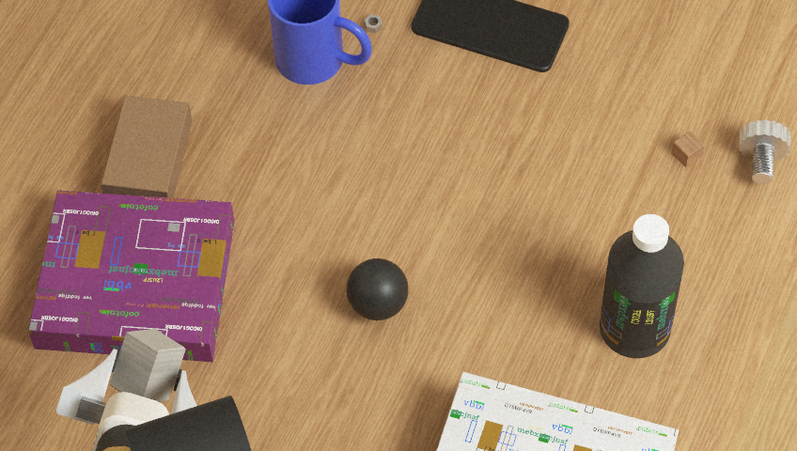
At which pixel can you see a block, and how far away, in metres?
[148, 365], 1.707 metres

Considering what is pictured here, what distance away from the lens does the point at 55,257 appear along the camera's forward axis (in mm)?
1937

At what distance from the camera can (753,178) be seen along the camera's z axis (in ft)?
6.51

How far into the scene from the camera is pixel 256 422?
1887 mm

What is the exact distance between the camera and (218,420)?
133.9cm

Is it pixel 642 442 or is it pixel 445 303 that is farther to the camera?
pixel 445 303

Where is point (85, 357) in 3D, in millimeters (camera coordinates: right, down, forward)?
(-285, 120, 1924)

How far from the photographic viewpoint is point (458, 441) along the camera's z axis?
1.81 meters

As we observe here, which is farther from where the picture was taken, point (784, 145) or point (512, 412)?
point (784, 145)

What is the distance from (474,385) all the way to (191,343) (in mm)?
258

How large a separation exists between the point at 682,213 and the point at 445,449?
356 mm

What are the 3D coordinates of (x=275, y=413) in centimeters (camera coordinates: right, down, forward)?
(-11.0, 16.9, 189.1)

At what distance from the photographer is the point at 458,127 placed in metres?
2.05

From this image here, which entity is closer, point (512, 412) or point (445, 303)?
point (512, 412)

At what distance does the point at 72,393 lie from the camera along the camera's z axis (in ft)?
5.27

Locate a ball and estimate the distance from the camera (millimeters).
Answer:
(377, 289), 1894 millimeters

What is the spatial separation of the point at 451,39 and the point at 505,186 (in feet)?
0.57

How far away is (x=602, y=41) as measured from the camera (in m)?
2.10

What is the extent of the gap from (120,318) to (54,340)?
0.07 meters
